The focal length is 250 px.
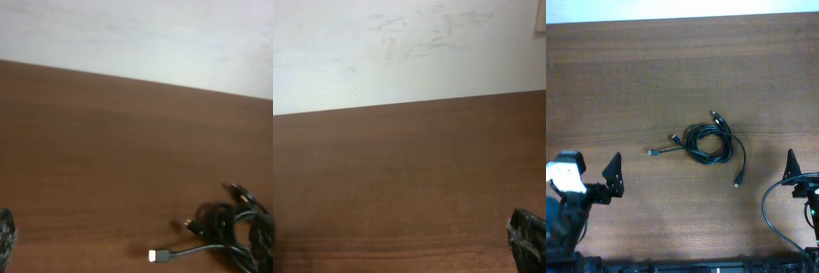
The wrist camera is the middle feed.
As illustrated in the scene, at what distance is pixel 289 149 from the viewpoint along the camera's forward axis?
467 mm

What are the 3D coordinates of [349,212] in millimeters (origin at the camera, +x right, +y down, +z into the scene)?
(-81, 102, 323)

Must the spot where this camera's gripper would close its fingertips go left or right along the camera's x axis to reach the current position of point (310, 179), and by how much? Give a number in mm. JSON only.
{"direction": "left", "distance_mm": 152}

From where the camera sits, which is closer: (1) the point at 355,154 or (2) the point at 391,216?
(2) the point at 391,216

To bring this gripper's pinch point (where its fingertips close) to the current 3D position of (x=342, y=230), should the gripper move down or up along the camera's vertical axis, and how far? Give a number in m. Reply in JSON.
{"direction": "down", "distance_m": 0.082}

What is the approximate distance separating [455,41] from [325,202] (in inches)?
17.22

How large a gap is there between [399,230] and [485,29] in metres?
0.469

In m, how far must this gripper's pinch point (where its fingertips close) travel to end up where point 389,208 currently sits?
0.241

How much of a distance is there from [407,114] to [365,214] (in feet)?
0.968

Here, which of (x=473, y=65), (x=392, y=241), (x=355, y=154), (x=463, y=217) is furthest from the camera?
(x=473, y=65)

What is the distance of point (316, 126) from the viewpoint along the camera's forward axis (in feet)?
1.794

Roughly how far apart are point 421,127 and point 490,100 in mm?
201

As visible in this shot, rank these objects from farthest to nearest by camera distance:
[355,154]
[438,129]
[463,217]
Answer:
[438,129]
[355,154]
[463,217]

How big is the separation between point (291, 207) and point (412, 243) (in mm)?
179

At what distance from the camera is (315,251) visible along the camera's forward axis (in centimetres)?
27.4

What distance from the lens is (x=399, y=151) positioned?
1.453ft

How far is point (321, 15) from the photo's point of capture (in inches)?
20.09

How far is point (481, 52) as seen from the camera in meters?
0.578

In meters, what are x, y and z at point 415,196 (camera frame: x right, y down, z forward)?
(0.007, 0.083, 0.344)

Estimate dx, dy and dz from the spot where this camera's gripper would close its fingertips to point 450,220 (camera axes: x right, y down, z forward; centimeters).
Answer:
(5.8, 6.8, 21.2)

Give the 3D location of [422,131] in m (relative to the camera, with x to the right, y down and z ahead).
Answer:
(0.025, -0.010, 0.498)

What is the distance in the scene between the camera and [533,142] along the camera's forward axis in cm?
44.3

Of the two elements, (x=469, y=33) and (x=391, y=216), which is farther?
(x=469, y=33)

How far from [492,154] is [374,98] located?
0.321 m

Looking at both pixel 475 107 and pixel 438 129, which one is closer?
pixel 438 129

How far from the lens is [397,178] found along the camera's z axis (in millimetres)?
379

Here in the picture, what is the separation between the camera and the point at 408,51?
564 millimetres
